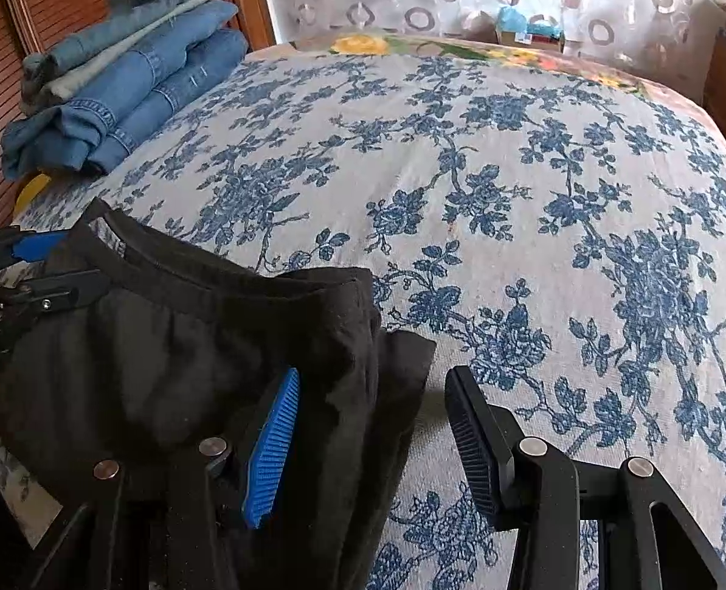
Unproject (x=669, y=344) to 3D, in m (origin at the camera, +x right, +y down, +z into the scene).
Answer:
(0.147, 0.025, 0.140)

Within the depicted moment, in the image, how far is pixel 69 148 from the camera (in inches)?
10.72

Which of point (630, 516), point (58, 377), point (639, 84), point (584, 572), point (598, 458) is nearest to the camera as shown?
point (630, 516)

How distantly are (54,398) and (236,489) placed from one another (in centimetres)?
13.9

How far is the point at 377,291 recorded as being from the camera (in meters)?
0.183

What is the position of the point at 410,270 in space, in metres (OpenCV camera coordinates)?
(0.023, -0.012, 0.188)

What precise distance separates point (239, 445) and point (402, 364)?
0.081m

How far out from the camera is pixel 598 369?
0.467 feet

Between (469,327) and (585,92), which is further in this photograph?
(585,92)

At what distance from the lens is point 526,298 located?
169 mm

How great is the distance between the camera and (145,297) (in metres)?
0.173

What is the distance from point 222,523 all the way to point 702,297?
9.29 inches

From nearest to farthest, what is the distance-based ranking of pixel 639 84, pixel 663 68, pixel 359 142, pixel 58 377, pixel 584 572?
pixel 584 572 → pixel 58 377 → pixel 359 142 → pixel 639 84 → pixel 663 68

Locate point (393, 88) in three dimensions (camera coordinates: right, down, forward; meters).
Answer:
(0.027, -0.189, 0.316)

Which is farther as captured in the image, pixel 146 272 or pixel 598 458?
pixel 146 272

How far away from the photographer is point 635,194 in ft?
0.661

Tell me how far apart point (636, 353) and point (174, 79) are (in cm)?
48.9

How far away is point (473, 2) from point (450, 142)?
1755 mm

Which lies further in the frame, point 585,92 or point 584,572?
point 585,92

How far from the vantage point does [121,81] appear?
11.32 inches

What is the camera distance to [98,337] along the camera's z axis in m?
0.157

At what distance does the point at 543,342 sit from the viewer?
0.155m

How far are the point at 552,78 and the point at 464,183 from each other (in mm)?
216
